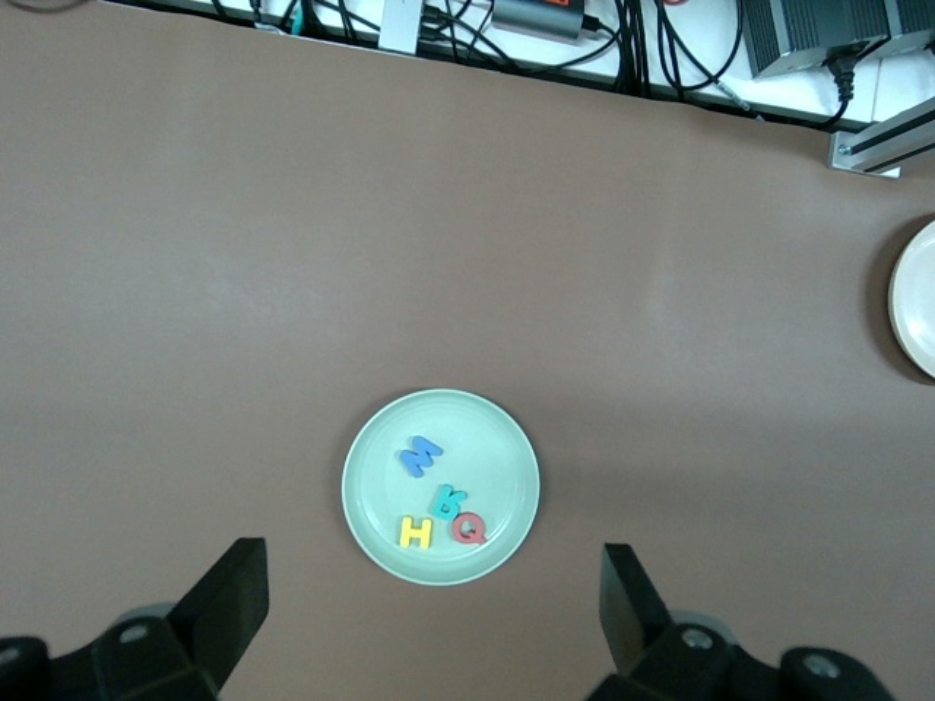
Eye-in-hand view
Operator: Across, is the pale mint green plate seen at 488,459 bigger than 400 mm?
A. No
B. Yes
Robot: A
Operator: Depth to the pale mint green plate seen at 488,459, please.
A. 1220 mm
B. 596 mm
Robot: B
